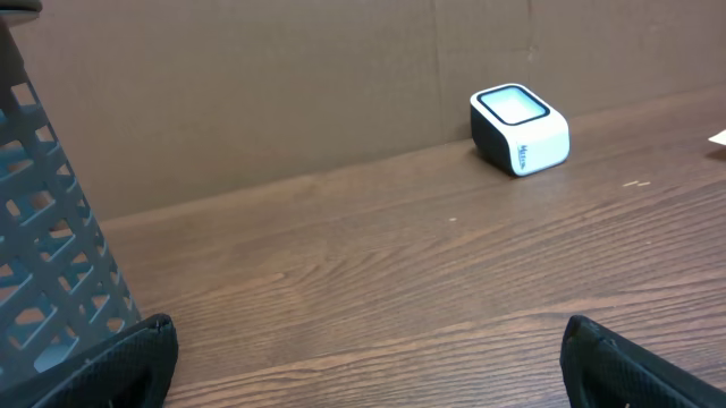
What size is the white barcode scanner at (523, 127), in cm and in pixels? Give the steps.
Real size ≈ 11.6 cm
Opposite edges: (475, 141), (562, 116)
Size in pixels = sqrt((562 - 475)^2 + (141 - 116)^2) = 91 px
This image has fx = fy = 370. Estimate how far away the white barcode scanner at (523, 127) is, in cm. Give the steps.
Distance from the camera = focal length * real size / size in pixels = 370 * 11.6 / 91 = 47.2 cm
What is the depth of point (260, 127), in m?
0.600
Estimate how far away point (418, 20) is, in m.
0.535
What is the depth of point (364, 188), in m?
0.540
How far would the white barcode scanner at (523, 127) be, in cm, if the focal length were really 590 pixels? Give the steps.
Distance from the camera = focal length * real size / size in pixels = 590 * 11.6 / 91 = 75.2 cm
